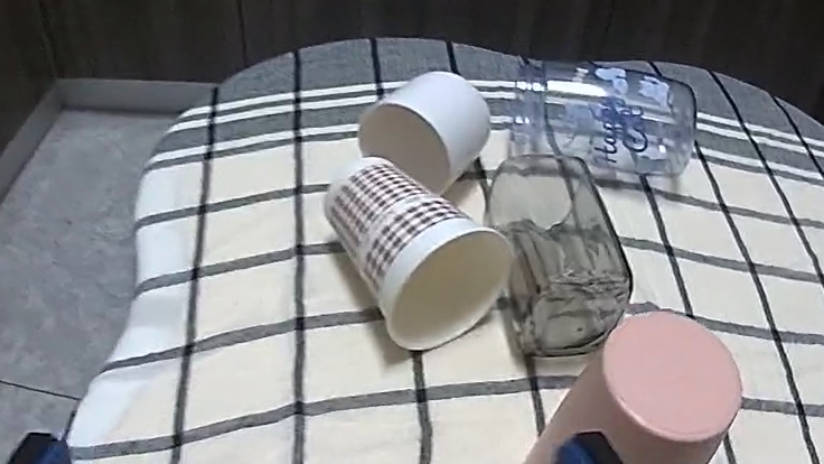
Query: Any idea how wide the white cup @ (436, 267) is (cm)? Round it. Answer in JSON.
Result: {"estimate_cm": 6}
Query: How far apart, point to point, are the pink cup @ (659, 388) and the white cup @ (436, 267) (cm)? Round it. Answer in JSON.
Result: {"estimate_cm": 13}
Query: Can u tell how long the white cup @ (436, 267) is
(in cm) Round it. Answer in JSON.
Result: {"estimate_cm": 10}
